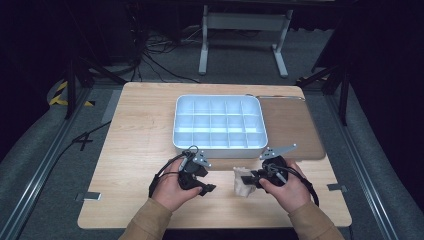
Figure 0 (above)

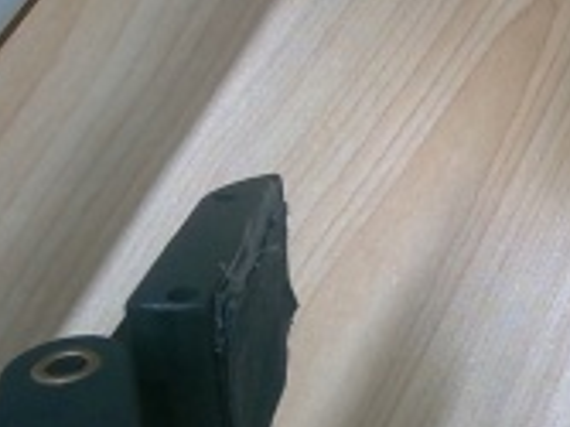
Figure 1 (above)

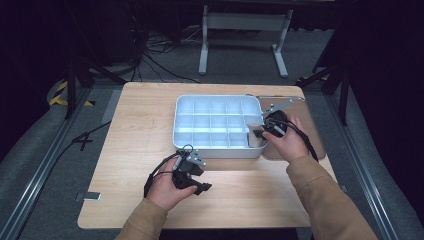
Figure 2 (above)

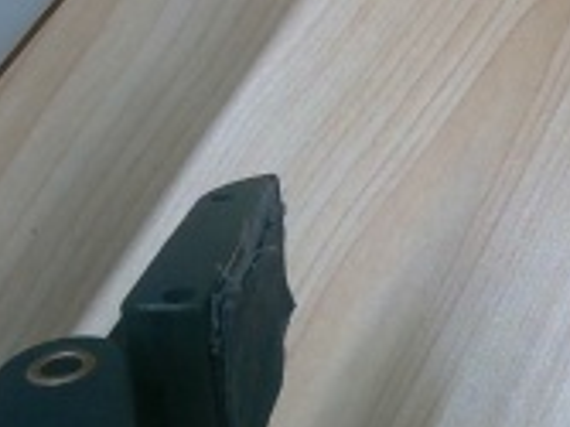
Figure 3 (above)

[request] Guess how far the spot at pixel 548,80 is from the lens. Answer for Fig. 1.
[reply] 16.8 cm
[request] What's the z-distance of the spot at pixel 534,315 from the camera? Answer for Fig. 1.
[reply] 15.1 cm
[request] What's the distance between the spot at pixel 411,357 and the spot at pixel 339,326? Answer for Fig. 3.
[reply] 1.6 cm
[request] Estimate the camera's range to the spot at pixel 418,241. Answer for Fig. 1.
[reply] 15.6 cm
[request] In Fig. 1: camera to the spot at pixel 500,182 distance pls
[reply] 16.0 cm
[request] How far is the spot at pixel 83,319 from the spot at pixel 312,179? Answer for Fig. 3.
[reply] 5.5 cm
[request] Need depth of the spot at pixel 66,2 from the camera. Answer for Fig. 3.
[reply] 17.9 cm
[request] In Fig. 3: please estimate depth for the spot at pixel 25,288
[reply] 15.8 cm
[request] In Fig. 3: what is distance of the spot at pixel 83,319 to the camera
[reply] 15.6 cm
